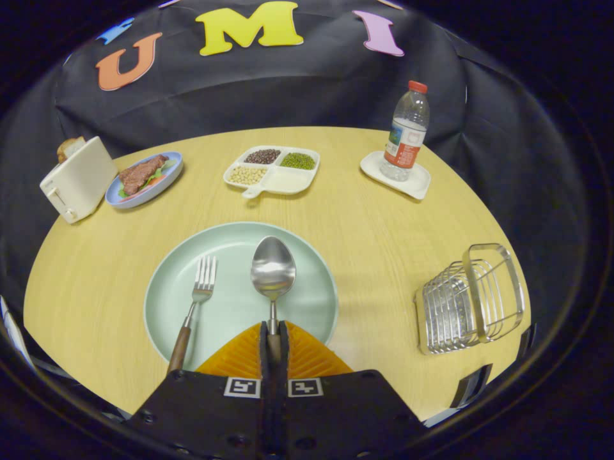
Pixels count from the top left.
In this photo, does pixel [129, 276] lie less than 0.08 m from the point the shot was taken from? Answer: No.
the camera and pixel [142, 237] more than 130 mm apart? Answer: Yes.
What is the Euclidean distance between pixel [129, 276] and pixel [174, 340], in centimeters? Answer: Approx. 13.7 cm.
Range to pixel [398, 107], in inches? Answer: Approx. 10.3 in.
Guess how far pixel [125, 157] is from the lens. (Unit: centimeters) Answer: Approx. 47.8 cm.
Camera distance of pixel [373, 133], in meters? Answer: Approx. 0.563 m.
